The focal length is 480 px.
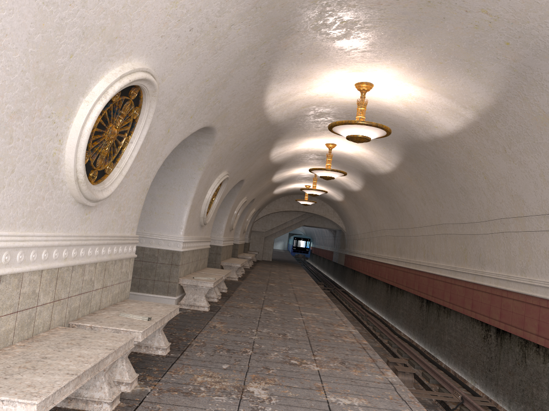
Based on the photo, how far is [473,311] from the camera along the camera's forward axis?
932 centimetres

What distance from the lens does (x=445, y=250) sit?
11107 mm

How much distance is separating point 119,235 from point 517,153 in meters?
5.60

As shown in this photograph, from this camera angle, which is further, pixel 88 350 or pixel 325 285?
pixel 325 285

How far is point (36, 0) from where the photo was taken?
239cm

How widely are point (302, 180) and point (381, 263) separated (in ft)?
16.2

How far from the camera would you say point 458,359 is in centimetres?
1001

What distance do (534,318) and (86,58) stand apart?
7.07 meters

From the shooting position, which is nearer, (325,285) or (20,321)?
(20,321)

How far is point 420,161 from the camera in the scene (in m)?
10.4

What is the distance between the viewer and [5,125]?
259 centimetres

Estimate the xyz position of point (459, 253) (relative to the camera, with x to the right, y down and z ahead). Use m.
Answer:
(4.00, 1.05, 10.25)

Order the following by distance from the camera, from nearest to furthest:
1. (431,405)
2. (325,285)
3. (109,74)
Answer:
1. (109,74)
2. (431,405)
3. (325,285)

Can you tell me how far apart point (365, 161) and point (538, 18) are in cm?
874

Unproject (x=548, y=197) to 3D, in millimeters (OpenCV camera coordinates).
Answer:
(3831, -116, 6655)

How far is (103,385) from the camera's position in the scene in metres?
3.45

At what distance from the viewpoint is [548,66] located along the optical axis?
16.8 feet

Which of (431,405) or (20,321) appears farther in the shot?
(431,405)

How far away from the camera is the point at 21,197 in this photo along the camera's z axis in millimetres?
2943

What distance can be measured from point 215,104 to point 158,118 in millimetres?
1388

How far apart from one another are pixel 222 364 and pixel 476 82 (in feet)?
15.7

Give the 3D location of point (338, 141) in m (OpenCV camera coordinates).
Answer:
(1.62, -1.62, 12.05)

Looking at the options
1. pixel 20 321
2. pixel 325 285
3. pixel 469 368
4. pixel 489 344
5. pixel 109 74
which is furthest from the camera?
pixel 325 285
